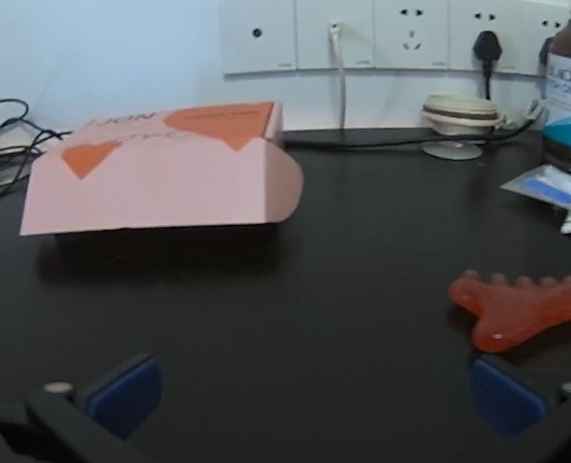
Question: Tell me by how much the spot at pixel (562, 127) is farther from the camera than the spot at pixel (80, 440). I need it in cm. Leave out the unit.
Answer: 28.1

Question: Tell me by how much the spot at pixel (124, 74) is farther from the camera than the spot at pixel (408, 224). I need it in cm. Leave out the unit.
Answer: 21.9

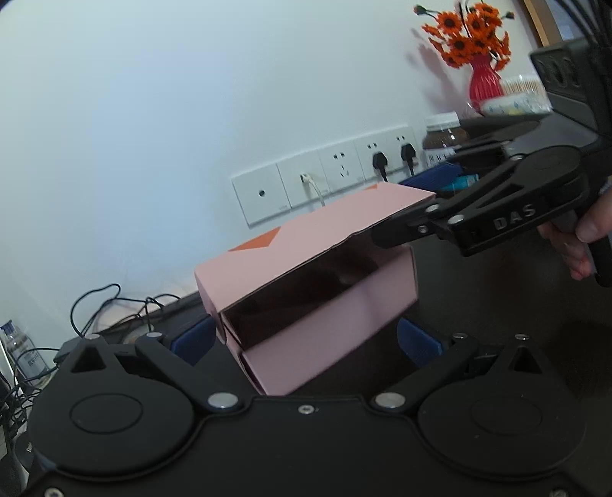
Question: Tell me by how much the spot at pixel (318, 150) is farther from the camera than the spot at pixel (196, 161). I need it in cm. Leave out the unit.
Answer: 7.2

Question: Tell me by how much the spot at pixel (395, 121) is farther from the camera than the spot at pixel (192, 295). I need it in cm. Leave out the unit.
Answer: 12.7

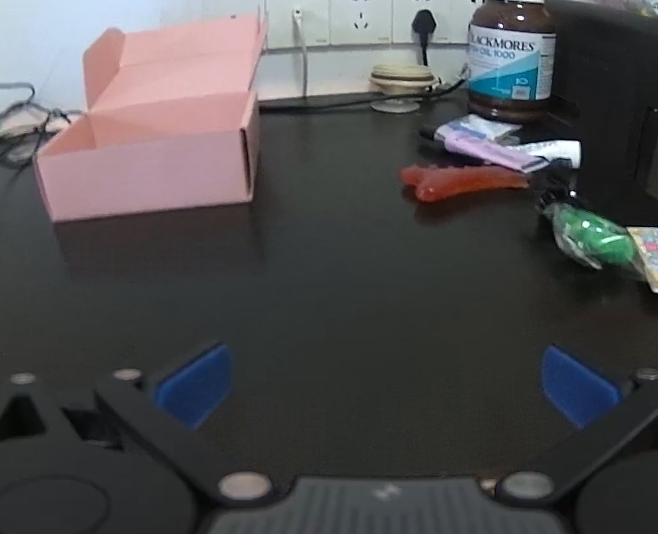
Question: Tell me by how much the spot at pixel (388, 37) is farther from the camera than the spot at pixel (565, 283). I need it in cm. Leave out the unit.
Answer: 34.1

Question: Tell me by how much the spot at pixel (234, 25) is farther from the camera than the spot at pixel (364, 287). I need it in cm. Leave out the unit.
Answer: 22.9

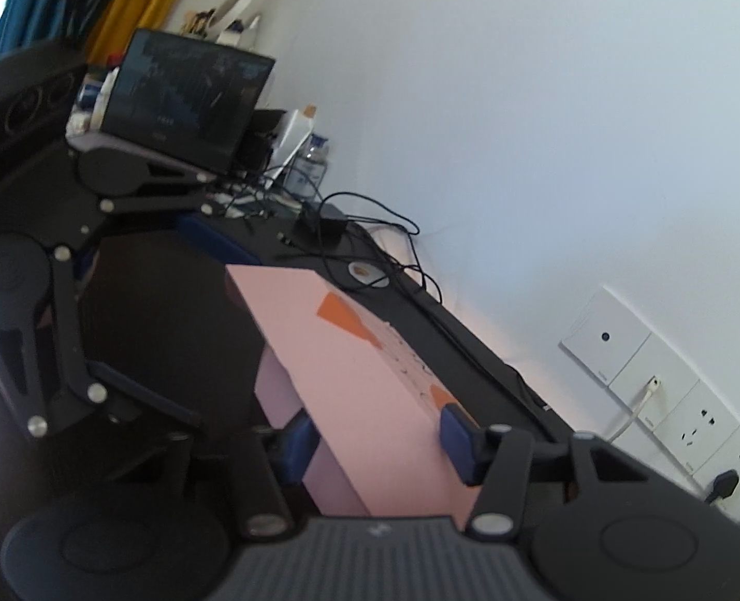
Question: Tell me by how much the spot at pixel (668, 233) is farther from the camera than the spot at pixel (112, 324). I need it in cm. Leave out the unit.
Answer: 7.5

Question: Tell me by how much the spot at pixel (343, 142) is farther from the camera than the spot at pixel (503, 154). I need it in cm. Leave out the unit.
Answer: 21.9

